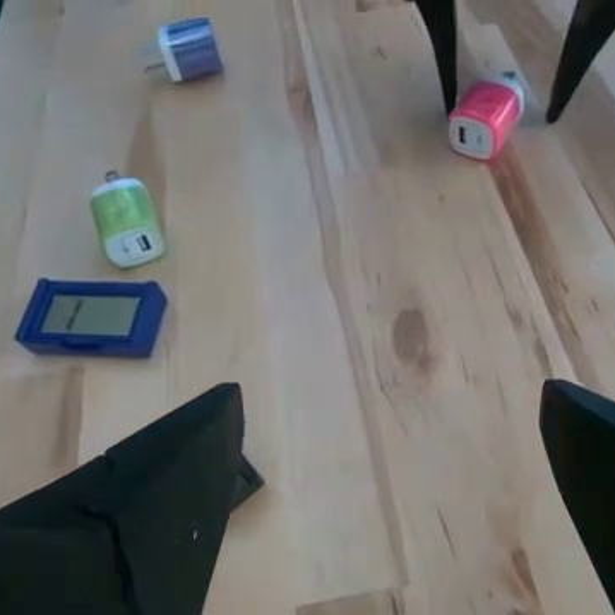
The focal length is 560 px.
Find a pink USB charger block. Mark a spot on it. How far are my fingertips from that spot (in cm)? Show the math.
Where the fingertips would meet: at (405, 400), depth ≈ 10.9 cm
Pink USB charger block: at (485, 117), depth ≈ 28.9 cm
Ahead = object depth − fingertip depth = 28.9 − 10.9 = 18.0 cm
Right of the fingertips ≈ 5.9 cm
Down from the fingertips ≈ -11.6 cm
Distance = √(ahead² + right² + down²) = √(18.0² + 5.9² + (-11.6)²) = 22.2 cm
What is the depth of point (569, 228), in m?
0.281
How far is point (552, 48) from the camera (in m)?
0.354
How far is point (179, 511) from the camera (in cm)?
7.4
